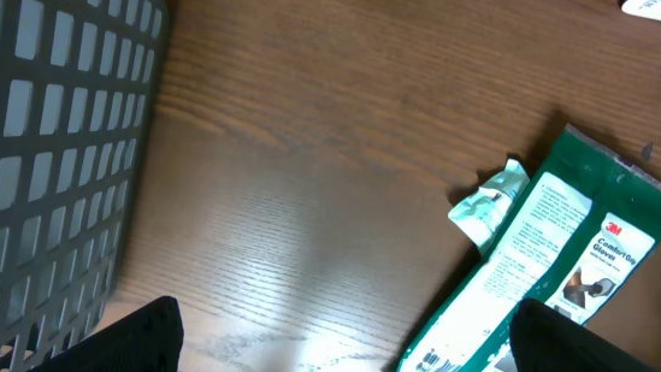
**Question:** Determine whether the point at (x=29, y=301) or the point at (x=612, y=303) is closer to the camera.
**Answer:** the point at (x=29, y=301)

**Question:** Check which of the point at (x=199, y=212) and the point at (x=7, y=371) is farther from the camera.
**Answer:** the point at (x=199, y=212)

**Question:** Where along the depth axis is the point at (x=247, y=283), counting from the camera? A rough figure will do.
**Answer:** 39 cm

**Question:** What's the distance to the point at (x=153, y=12) from the camera position? A rough figure will do.
**Answer:** 30 cm

